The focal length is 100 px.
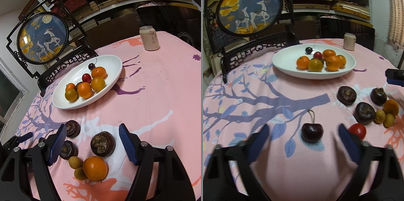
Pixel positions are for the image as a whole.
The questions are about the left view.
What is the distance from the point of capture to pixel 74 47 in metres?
1.056

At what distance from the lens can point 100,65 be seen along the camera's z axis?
1.123ft

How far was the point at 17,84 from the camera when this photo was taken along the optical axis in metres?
0.988

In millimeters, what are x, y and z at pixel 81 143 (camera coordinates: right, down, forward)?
(-38, 87, 176)

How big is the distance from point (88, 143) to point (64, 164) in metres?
0.073

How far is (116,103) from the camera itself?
0.204 metres

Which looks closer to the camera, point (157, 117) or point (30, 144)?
point (157, 117)

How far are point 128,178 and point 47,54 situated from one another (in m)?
0.573

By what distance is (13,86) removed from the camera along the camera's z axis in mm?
947

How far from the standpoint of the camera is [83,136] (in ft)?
0.615

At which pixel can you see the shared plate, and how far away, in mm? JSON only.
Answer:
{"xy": [110, 65], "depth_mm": 305}

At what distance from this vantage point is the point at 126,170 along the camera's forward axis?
10.8 centimetres

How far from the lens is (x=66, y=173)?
5.45 inches

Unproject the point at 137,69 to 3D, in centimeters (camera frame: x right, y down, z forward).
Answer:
(10.5, -8.7, 24.4)

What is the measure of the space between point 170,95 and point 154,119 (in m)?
0.062

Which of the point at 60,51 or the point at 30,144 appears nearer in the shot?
the point at 30,144

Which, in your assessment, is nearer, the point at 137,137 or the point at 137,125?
the point at 137,137

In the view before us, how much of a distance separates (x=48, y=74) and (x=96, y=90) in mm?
406
